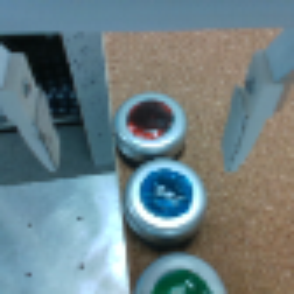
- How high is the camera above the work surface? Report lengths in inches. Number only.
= 12.4
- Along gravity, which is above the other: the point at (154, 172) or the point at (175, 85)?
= point at (154, 172)
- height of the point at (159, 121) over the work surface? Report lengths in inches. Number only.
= 1.6
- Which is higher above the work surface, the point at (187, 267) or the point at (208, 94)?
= point at (187, 267)
